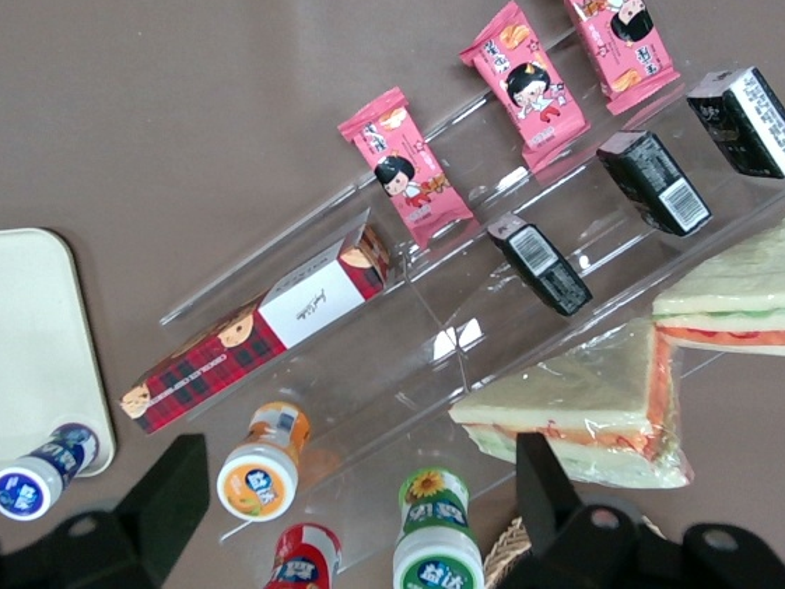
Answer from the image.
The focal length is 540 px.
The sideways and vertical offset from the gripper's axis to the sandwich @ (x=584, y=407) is 112 millimeters to the right and 52 millimeters down.
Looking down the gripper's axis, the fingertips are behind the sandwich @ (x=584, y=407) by 143 millimeters.
